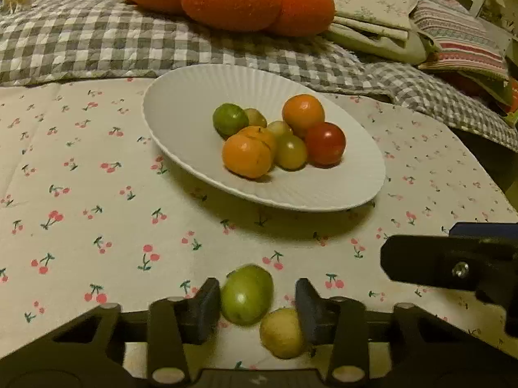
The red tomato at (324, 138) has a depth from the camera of 243 mm.
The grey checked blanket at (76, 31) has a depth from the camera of 280 mm.
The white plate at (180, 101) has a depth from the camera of 247 mm.
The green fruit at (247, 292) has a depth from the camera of 155 mm.
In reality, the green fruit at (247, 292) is 27 mm wide.
